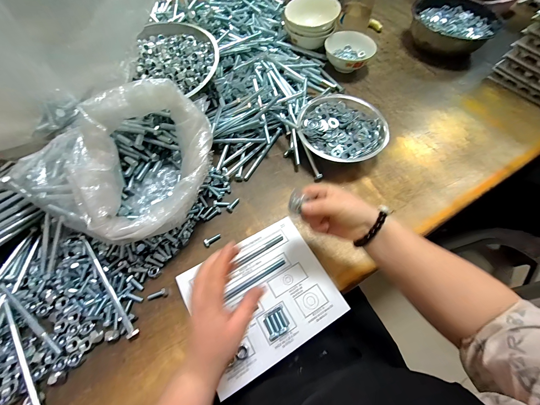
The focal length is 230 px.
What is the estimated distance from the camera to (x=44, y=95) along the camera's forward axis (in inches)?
15.17

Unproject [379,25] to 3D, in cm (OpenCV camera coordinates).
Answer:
(35.1, -56.7, 74.4)

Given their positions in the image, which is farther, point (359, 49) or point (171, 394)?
point (359, 49)

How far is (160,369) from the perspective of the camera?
338 millimetres

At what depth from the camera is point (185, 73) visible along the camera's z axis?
50.7cm

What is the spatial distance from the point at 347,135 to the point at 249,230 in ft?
0.964

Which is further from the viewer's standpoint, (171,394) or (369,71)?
(369,71)

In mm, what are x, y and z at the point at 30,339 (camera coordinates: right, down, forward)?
(-351, 201, 340)

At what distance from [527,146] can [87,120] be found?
828 millimetres

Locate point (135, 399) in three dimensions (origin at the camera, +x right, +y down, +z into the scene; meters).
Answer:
(-0.188, 0.275, 0.324)

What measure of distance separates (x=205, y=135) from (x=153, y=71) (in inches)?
10.32

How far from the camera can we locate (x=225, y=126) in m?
0.502

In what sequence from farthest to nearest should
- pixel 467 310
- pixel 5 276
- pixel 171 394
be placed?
pixel 5 276 > pixel 467 310 > pixel 171 394

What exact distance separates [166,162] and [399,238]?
0.401 meters

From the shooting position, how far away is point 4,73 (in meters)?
0.343

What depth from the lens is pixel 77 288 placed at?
0.375 m

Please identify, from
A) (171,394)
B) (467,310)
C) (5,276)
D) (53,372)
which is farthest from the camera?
(5,276)

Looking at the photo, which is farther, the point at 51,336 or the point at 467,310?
the point at 51,336

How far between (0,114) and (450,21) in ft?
3.661

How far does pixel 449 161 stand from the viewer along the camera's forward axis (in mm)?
511

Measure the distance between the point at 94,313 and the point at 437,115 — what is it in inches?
32.24

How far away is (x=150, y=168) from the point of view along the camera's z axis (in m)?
0.415

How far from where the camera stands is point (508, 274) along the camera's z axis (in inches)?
46.17
